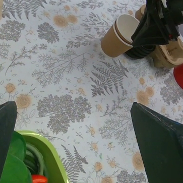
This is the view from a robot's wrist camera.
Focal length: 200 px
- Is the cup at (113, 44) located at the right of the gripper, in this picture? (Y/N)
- Y
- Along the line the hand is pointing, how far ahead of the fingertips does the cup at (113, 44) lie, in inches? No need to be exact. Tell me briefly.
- The approach-axis offset between the TCP and the cup at (113, 44) is 13 inches.
